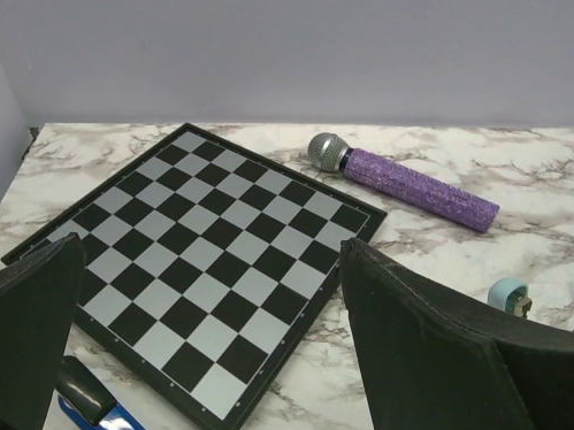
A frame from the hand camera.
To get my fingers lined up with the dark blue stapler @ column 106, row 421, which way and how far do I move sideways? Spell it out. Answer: Left: nine centimetres.
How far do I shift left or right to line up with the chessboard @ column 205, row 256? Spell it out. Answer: Left: two centimetres.
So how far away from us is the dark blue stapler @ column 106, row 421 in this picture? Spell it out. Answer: Thirty-five centimetres.
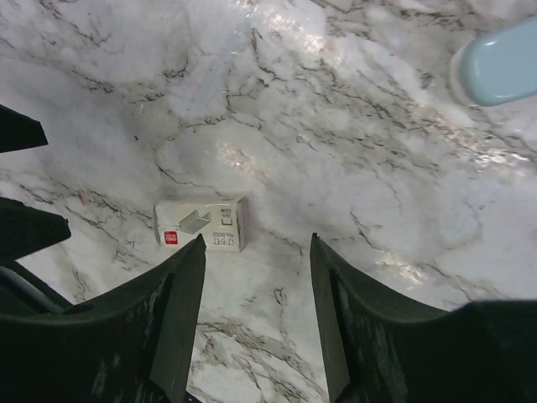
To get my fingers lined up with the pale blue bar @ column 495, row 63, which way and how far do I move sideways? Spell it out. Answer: Right: nine centimetres.
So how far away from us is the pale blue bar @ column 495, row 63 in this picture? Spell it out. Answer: Twelve centimetres.
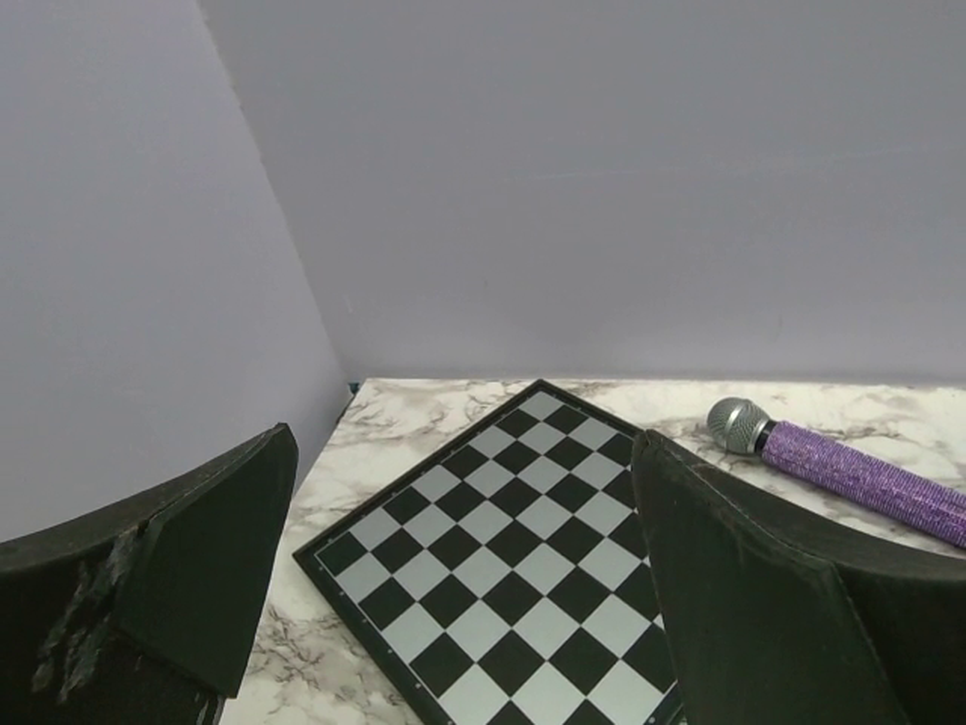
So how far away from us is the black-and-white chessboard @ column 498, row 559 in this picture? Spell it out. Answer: Forty-eight centimetres.
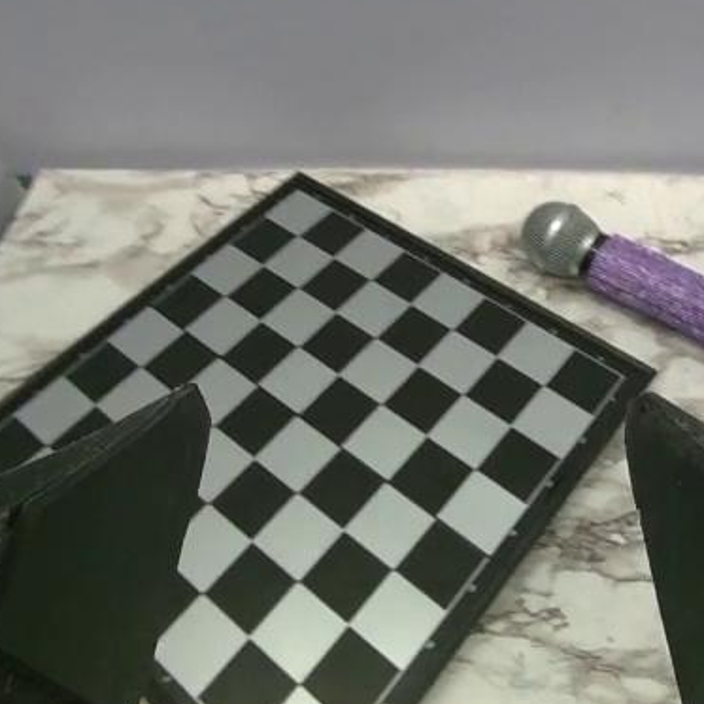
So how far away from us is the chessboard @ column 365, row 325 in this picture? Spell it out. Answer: Forty-nine centimetres.
